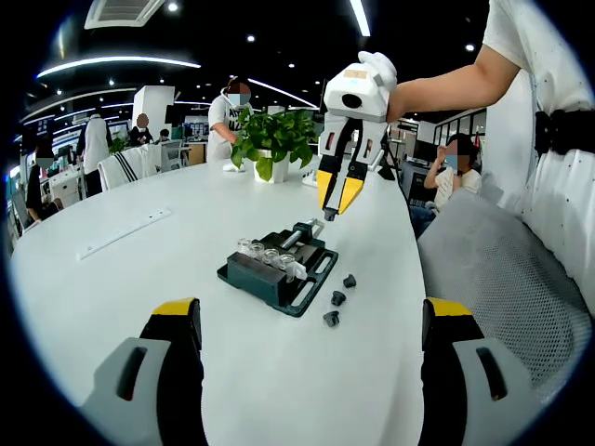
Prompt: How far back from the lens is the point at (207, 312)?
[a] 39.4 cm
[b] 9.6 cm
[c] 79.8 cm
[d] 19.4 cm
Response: d

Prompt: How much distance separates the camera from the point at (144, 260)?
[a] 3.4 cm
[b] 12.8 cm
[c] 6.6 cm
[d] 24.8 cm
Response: d

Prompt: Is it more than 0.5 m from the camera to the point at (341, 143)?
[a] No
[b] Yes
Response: a

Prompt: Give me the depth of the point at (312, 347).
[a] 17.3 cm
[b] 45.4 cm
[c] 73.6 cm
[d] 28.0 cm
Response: a

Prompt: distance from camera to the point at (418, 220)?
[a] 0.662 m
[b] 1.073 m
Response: b

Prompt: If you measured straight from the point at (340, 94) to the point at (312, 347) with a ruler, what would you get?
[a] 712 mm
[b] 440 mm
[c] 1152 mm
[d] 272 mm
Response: d

